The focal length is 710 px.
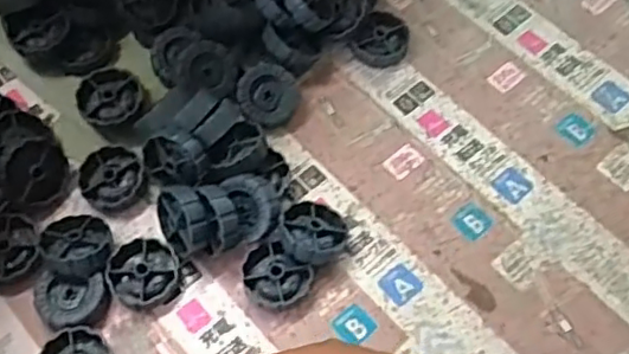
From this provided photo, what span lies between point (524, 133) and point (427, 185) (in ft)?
0.239

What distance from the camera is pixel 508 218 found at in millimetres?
418

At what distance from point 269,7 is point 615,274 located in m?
0.256

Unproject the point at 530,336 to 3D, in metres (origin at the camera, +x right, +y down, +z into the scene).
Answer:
(0.117, 0.087, 0.384)

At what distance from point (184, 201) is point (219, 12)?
0.438 feet

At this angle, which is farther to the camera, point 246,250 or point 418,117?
point 418,117

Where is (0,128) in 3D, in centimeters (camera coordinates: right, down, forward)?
(-18.4, -2.8, 41.3)

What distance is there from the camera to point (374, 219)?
0.416m

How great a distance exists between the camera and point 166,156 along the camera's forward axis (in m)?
0.405

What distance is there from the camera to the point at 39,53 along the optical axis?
45.1 centimetres

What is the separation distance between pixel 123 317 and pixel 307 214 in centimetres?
11.7

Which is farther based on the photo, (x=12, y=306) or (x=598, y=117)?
(x=598, y=117)

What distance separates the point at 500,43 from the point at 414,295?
191 millimetres

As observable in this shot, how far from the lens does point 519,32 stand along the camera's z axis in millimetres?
482

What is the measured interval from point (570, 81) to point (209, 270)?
26.0cm

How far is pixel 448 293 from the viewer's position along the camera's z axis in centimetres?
39.6

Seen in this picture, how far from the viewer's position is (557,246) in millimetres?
409

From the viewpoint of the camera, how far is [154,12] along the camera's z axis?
45.6 cm

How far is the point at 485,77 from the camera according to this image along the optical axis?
0.467 m

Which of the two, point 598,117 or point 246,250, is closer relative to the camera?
point 246,250

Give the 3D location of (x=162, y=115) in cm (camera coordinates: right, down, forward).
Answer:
(-8.9, -3.6, 41.5)
